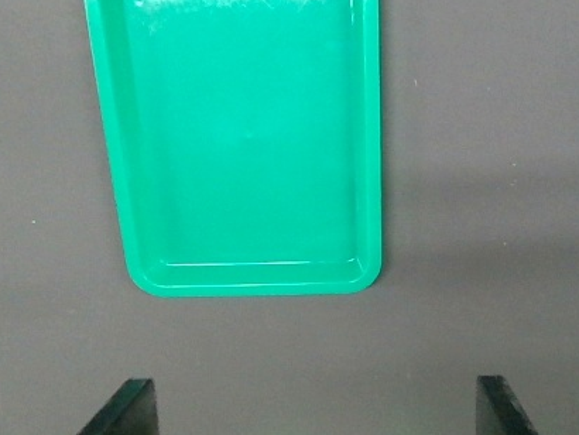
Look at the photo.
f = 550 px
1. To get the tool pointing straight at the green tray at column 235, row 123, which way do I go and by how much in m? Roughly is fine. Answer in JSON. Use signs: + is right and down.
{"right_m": -0.11, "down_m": -0.11}
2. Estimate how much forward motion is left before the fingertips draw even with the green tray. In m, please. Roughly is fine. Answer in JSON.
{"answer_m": 0.39}
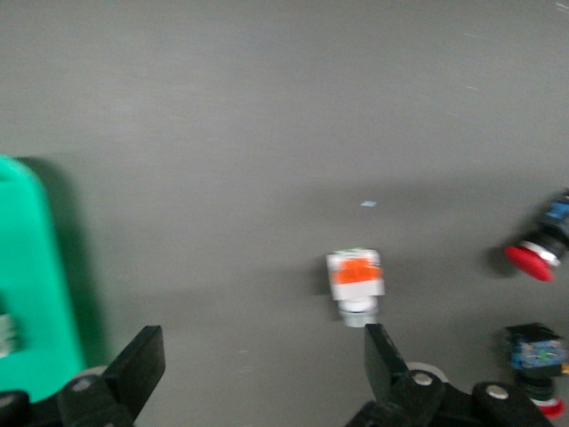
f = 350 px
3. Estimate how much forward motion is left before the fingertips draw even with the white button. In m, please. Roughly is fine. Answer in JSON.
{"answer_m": 0.12}
